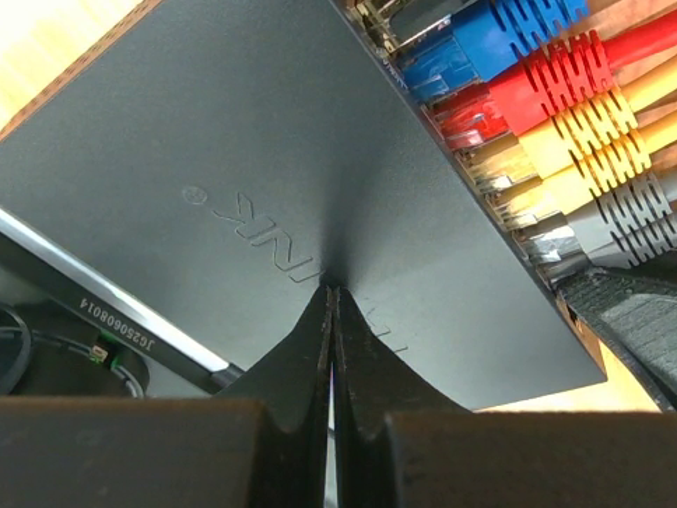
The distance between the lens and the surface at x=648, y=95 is 104 mm.
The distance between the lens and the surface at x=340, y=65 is 93 mm.
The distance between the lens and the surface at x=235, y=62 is 95 mm.
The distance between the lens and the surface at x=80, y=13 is 118 mm.
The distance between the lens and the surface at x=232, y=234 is 130 mm.
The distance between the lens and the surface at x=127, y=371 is 211 mm.
